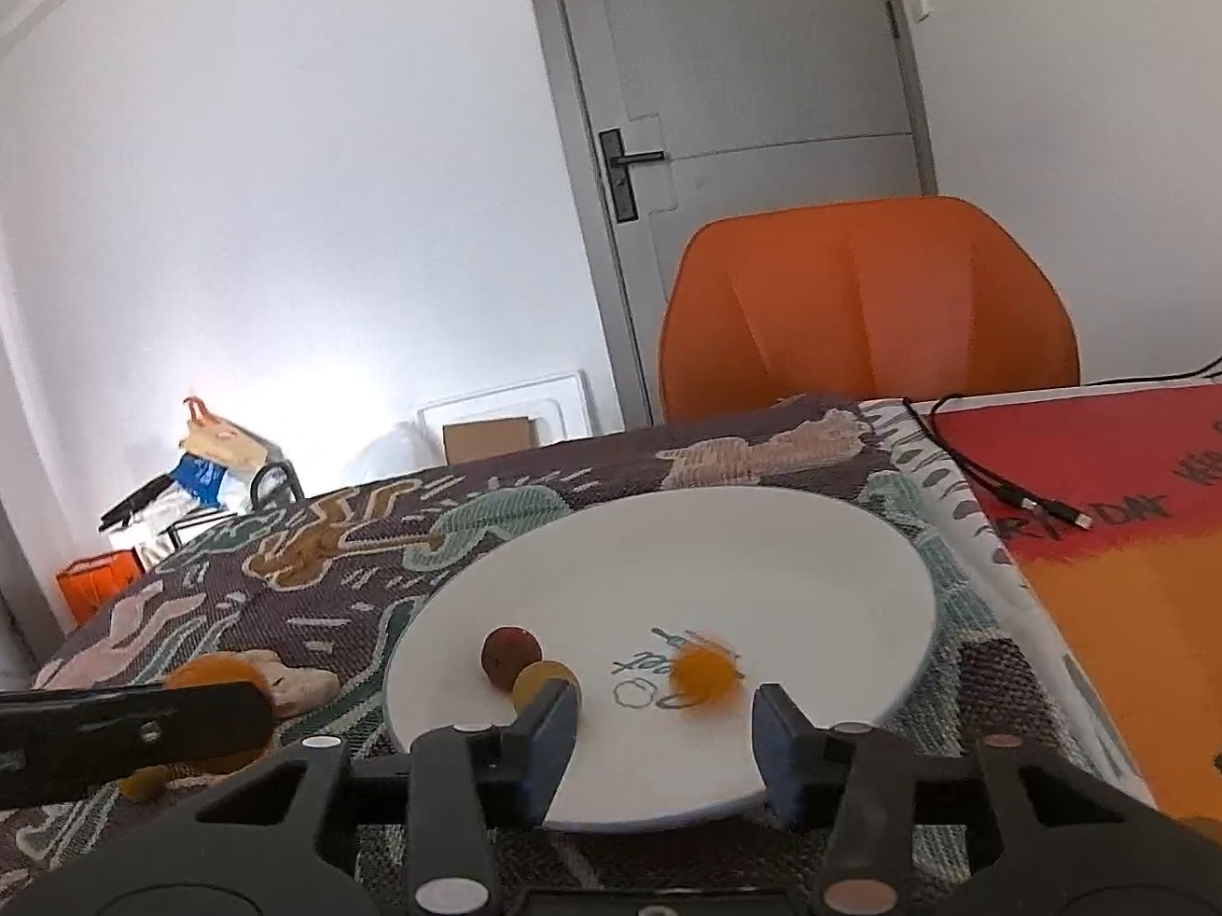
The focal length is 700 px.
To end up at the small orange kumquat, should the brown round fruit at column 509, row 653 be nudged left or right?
right
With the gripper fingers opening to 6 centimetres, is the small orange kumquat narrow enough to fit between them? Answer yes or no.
Yes
